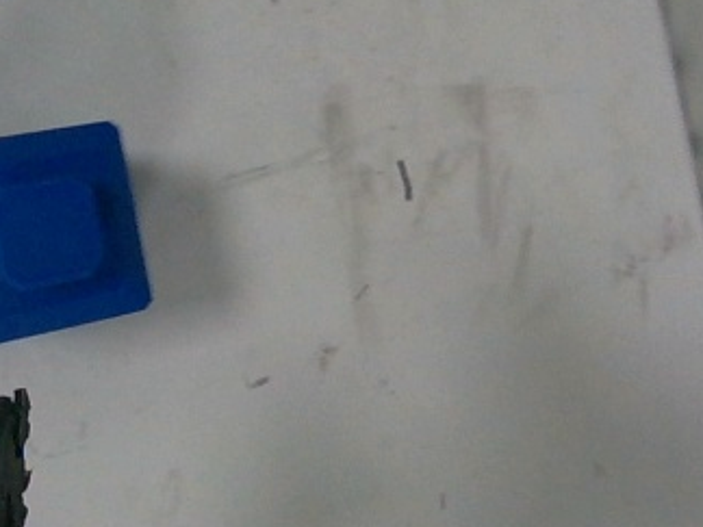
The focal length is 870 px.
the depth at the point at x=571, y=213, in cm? ~35 centimetres
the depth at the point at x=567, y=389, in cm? ~35 centimetres
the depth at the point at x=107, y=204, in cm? ~19 centimetres
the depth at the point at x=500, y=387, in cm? ~33 centimetres
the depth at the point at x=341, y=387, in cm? ~30 centimetres
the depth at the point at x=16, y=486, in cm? ~10 centimetres
